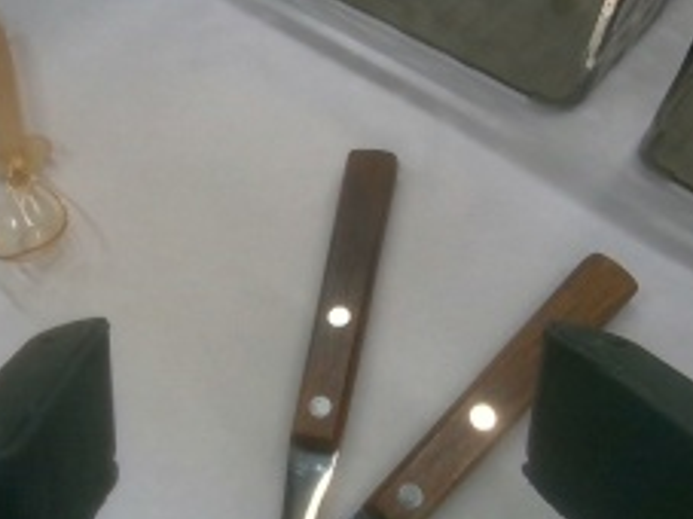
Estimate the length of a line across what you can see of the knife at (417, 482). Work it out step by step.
Actual size ≈ 1.3 cm
Edge pixels: (399, 465), (439, 503)
Size in the image = √((439 − 399)² + (503 − 465)²) = 55 px
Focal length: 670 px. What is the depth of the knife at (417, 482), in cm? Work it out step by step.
Distance from the camera = focal length × actual size / size in the image = 670 × 1.3 / 55 = 15.8 cm
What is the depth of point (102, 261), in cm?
21.7
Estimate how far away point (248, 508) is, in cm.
17.5
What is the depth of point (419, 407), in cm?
18.2
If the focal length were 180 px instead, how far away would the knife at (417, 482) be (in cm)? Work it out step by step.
Distance from the camera = focal length × actual size / size in the image = 180 × 1.3 / 55 = 4.3 cm
